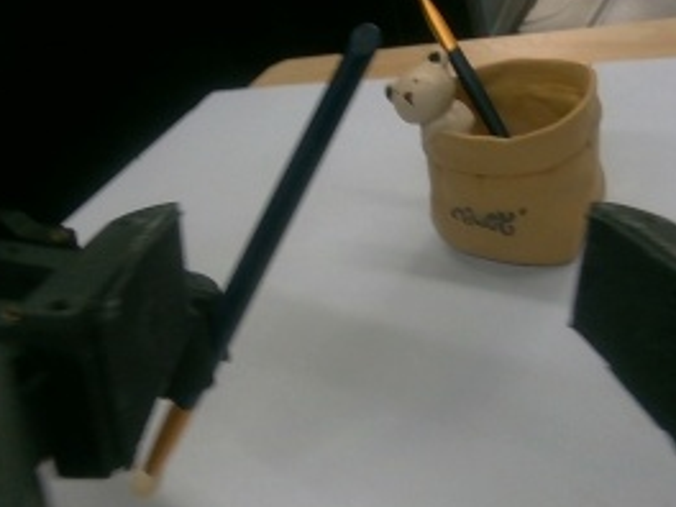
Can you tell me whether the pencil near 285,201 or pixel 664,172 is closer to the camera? pencil near 285,201
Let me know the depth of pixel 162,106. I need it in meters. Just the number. 1.340
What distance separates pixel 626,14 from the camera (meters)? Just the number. 1.851
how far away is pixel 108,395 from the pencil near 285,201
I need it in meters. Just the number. 0.054
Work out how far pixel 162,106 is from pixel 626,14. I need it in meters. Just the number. 1.548
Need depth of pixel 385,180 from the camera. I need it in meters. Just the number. 0.373
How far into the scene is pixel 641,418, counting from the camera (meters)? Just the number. 0.200
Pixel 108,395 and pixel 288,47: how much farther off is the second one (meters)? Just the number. 1.399
